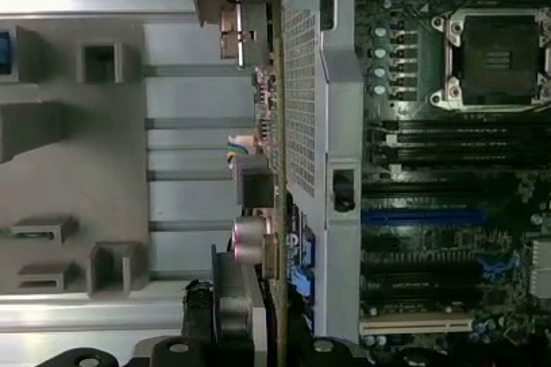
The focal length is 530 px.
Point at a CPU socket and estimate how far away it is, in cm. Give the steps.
Position in the image: (494, 45)
Edge pixels: (494, 111), (495, 10)
Size in pixels = √((495 - 494)² + (111 - 10)²) = 101 px
Physical size ≈ 7.4 cm
Distance from the camera = focal length · physical size / size in pixels = 530 · 7.4 / 101 = 38.8 cm
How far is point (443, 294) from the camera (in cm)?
40.5
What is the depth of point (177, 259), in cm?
41.4
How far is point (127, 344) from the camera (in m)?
0.419
